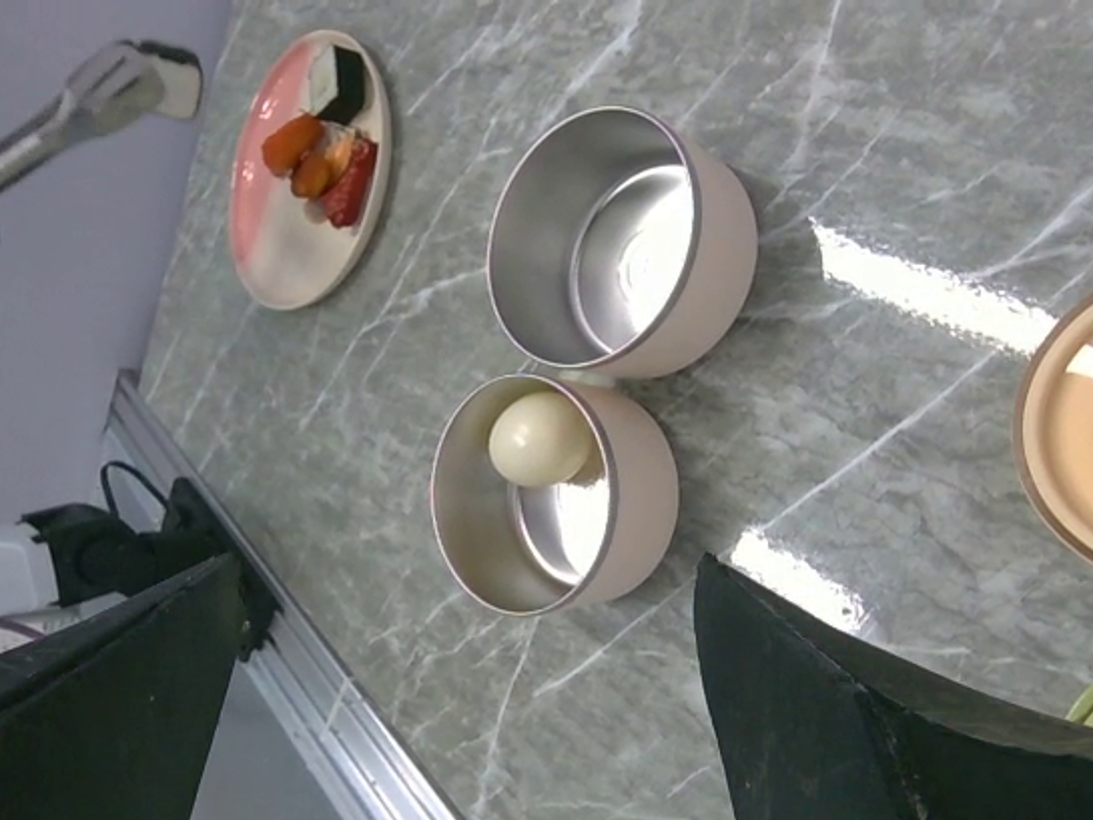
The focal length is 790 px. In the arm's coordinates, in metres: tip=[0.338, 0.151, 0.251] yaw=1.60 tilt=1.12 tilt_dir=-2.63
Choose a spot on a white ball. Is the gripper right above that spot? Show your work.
White ball: at (542, 436)
Going straight down, the gripper lands at: (893, 543)
Gap right in the picture ≈ -0.152 m
Gap up in the picture ≈ 0.052 m
Picture right, in the arm's axes = (cos(yaw), sin(yaw)) = (cos(1.60), sin(1.60)) = (-0.029, 1.000)
Picture up, in the arm's axes = (-sin(yaw), cos(yaw)) = (-1.000, -0.029)
Move = gap right × picture right + gap up × picture up = -0.152 × (-0.029, 1.000) + 0.052 × (-1.000, -0.029) = (-0.048, -0.154) m
Target = tip + move = (0.338, 0.151) + (-0.048, -0.154) = (0.290, -0.003) m
Length of the move = √((-0.048)² + (-0.154)²) = 0.161 m
Lined up (within 0.02 m)? 0.161 ≥ 0.02, so no
